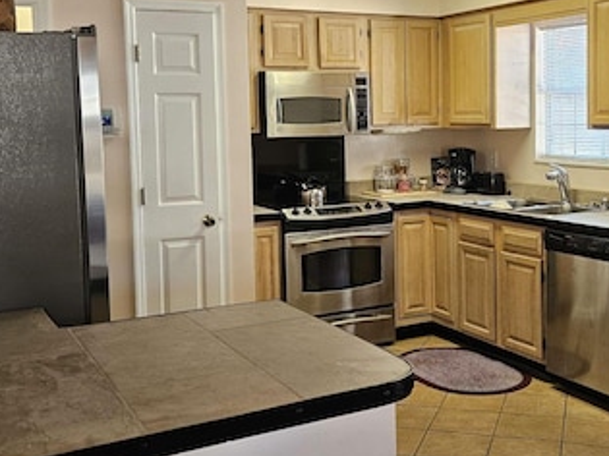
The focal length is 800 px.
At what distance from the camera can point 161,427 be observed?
5.01 ft

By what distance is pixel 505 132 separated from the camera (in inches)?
208

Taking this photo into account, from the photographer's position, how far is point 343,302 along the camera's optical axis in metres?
4.86

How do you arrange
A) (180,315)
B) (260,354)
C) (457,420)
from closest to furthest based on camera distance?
(260,354), (180,315), (457,420)

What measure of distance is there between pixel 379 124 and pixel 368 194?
526 millimetres

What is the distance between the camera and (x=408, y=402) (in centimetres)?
407

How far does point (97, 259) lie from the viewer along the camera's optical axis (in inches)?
102

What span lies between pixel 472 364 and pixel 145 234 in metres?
1.99

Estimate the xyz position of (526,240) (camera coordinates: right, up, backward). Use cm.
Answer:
(121, -7, -427)

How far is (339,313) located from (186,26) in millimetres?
1902

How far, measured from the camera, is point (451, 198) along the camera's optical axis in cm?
519

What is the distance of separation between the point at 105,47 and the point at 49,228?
5.78 feet

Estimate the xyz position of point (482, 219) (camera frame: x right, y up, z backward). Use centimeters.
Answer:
(105, 5, -465)

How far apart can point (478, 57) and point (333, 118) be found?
1.02 metres

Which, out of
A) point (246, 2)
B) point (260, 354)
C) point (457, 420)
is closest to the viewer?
point (260, 354)

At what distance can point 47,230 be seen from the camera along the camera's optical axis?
8.20 feet

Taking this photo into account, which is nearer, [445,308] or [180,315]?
[180,315]

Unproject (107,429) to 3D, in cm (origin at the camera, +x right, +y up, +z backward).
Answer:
(-35, -36, -152)

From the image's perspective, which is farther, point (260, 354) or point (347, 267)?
point (347, 267)

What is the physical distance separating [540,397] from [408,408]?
27.5 inches

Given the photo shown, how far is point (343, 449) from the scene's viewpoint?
5.76 feet

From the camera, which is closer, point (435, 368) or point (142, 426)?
point (142, 426)

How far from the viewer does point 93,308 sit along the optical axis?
2600 millimetres
